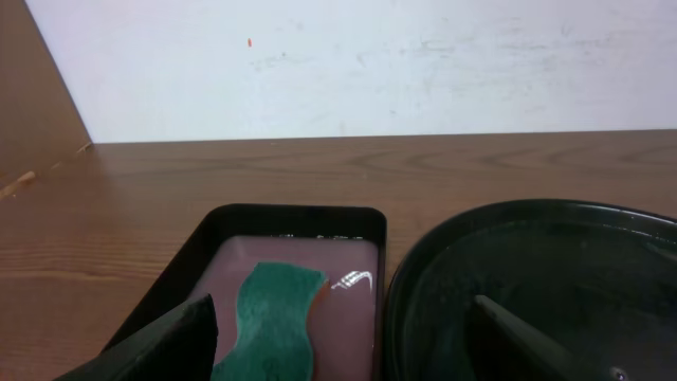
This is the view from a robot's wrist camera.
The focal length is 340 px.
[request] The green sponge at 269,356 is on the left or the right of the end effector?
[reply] left
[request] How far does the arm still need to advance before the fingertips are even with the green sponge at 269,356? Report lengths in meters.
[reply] 0.09
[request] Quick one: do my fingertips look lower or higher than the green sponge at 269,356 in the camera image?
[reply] higher
